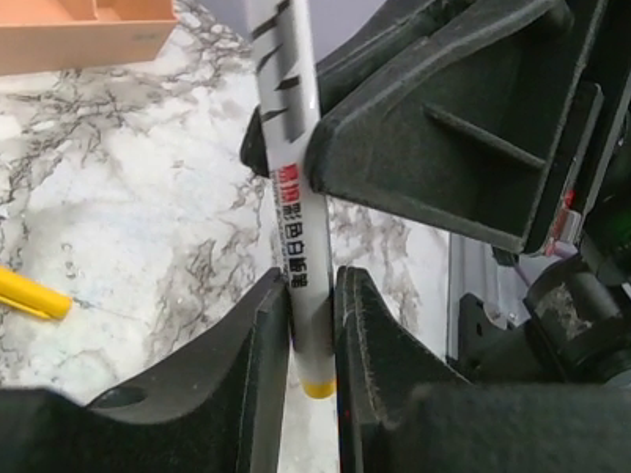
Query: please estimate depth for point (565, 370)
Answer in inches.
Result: 16.8 in
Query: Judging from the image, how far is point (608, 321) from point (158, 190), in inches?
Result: 12.1 in
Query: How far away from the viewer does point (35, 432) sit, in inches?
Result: 1.3 in
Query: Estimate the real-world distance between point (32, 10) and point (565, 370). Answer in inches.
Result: 17.4 in
